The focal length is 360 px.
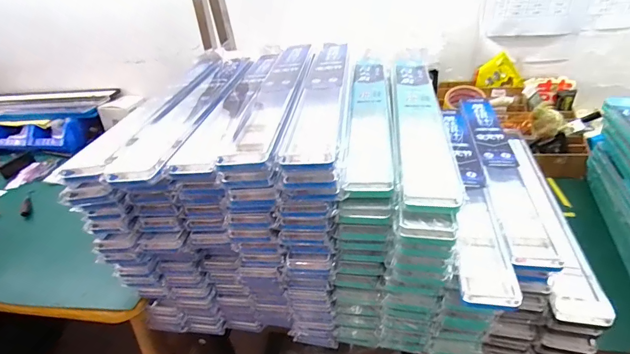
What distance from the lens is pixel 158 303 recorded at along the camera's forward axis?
1.871 ft

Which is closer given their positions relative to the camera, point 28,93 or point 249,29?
point 249,29

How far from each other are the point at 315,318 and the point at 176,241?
0.677 ft

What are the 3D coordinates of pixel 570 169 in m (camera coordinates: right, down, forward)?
(0.531, -0.014, 0.752)

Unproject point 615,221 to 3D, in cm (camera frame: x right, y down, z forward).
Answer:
(50.8, 7.6, 61.0)

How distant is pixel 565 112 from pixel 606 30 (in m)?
0.185

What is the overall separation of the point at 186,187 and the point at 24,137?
44.97 inches

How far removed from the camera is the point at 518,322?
16.92 inches

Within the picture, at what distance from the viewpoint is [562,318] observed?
0.395 meters

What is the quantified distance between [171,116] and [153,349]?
1.850 feet

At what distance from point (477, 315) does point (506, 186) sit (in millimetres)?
183

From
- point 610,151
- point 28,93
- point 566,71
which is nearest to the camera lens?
point 610,151

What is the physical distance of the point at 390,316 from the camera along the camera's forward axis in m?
0.433

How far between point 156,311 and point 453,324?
0.433 m

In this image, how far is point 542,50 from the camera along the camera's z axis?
825 mm

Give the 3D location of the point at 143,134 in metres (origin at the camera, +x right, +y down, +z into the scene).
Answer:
(-0.224, -0.056, 0.472)

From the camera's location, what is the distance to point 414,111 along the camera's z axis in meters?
0.512

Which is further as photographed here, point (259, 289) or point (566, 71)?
point (566, 71)

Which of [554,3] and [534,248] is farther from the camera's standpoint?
[554,3]

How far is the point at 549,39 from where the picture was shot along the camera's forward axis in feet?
2.654

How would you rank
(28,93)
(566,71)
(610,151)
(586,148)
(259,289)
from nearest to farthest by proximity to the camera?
(259,289)
(610,151)
(586,148)
(566,71)
(28,93)

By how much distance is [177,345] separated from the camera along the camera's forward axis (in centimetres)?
84.8

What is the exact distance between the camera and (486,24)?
0.807 m
